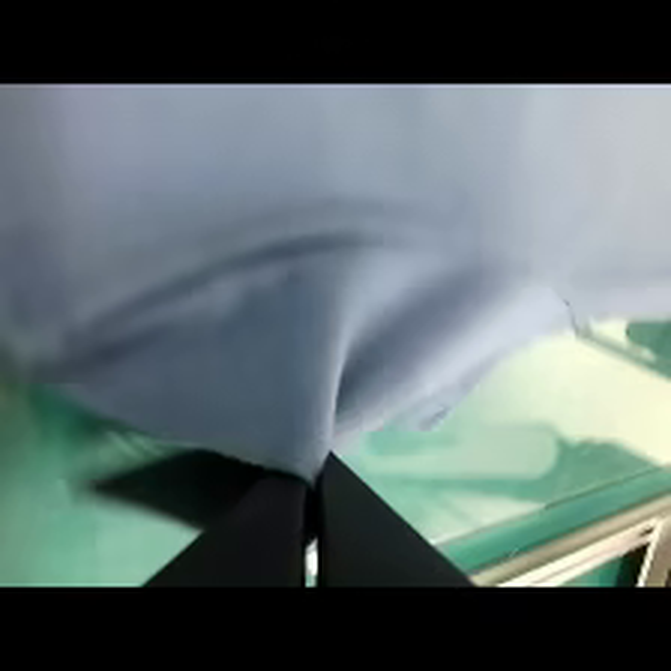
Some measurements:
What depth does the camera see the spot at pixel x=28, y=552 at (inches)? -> ~10.0 in
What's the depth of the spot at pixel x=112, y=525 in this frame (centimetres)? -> ~26.8 cm
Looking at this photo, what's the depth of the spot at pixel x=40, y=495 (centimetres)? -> ~24.8 cm
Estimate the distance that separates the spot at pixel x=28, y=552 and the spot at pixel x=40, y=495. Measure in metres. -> ~0.023 m
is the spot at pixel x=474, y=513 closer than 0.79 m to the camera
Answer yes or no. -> yes
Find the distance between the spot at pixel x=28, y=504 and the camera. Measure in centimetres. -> ~24.6 cm
